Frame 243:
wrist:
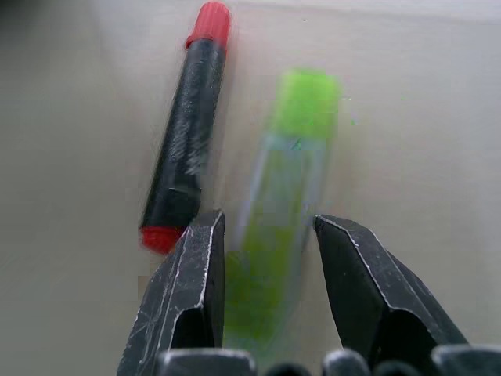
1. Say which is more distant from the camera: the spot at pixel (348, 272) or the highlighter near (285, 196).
the highlighter near (285, 196)
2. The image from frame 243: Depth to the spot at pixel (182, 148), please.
approximately 10.9 cm
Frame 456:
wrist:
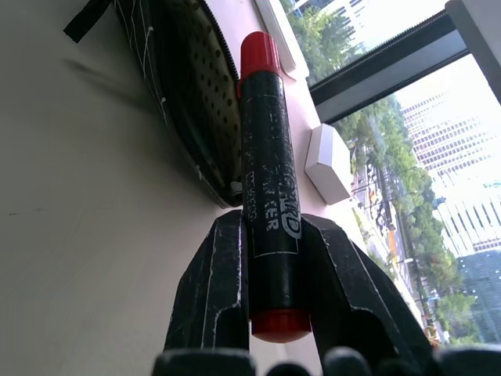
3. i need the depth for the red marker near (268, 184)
approximately 9.1 cm
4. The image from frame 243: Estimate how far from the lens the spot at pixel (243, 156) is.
approximately 11.7 cm
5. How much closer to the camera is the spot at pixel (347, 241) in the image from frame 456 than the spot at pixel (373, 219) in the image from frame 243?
3.3 cm
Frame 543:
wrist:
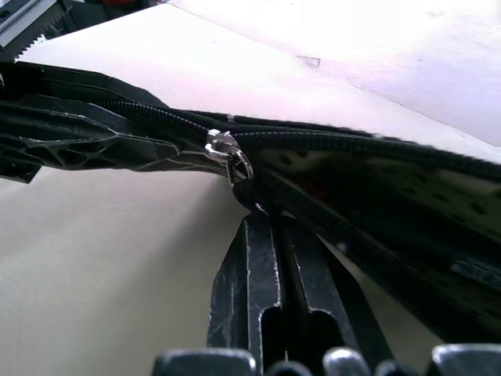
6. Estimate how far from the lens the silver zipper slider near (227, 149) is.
approximately 7.9 cm
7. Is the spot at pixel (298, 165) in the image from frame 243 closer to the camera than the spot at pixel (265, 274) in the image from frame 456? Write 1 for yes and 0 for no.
0
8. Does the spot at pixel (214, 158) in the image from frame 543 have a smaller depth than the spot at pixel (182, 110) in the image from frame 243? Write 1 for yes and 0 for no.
1
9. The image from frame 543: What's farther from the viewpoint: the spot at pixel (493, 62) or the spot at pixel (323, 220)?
the spot at pixel (493, 62)
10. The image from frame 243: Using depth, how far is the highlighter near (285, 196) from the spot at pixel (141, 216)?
approximately 5.2 cm
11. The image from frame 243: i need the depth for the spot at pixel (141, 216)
approximately 11.0 cm
